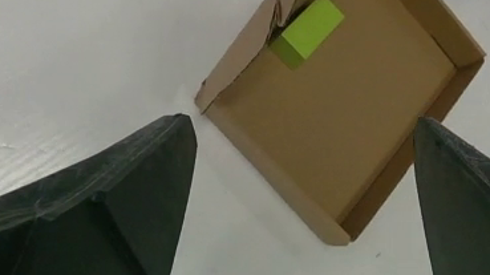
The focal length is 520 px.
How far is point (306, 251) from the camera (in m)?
0.345
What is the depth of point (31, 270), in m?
0.067
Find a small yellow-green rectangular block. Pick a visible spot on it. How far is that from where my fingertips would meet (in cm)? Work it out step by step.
Where the fingertips would meet: at (301, 124), depth ≈ 15.0 cm
Small yellow-green rectangular block: at (304, 35), depth ≈ 36.3 cm
Forward = object depth − fingertip depth = 36.3 − 15.0 = 21.3 cm
Right of the fingertips ≈ -0.4 cm
Down from the fingertips ≈ -3.9 cm
Straight-line distance = √(forward² + right² + down²) = √(21.3² + (-0.4)² + (-3.9)²) = 21.7 cm
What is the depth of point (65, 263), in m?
0.076
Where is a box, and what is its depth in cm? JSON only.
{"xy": [326, 125], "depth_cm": 37.9}
